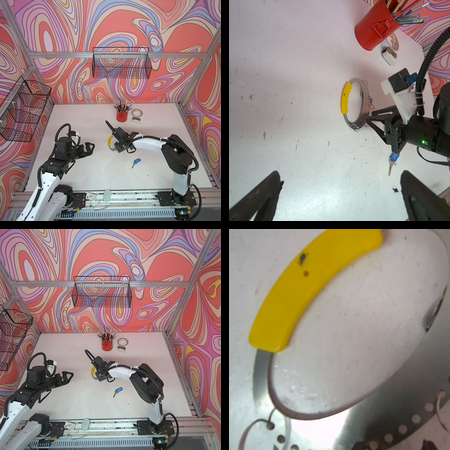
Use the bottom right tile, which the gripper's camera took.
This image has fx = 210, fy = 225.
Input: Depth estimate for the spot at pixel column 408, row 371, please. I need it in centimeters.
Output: 10.1
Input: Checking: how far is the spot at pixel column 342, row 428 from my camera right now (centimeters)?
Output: 11.0
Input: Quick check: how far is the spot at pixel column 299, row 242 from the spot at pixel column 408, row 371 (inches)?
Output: 3.2
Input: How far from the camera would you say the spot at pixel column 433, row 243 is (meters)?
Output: 0.095
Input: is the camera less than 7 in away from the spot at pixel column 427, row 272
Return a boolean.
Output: true
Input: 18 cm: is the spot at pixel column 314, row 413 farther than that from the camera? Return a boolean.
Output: false
